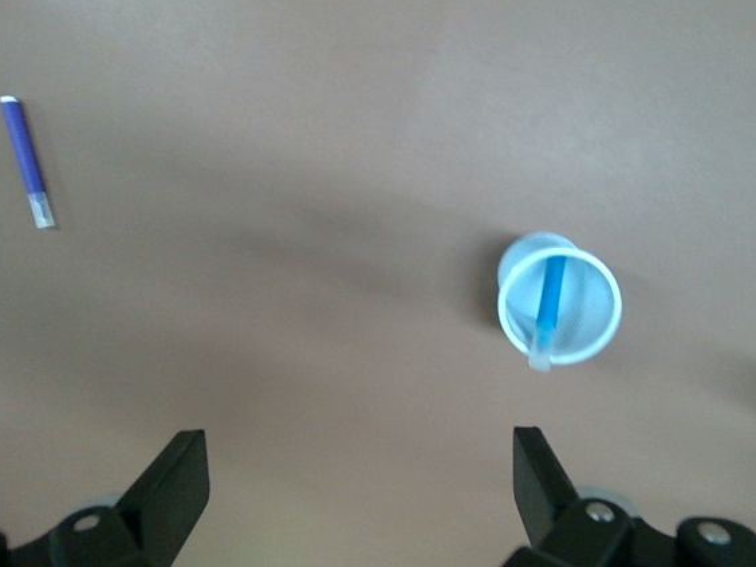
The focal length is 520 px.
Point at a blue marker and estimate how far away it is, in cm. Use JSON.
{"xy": [11, 107], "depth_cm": 50.6}
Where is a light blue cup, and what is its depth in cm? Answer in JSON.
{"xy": [589, 304], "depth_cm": 44.1}
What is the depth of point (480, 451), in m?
0.515
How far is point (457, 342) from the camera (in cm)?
49.9
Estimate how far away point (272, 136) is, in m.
0.490
